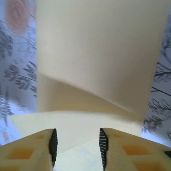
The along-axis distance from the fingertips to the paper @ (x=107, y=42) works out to 33 millimetres.
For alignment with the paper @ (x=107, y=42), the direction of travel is right.
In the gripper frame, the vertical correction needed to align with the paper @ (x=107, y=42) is 50 millimetres up.
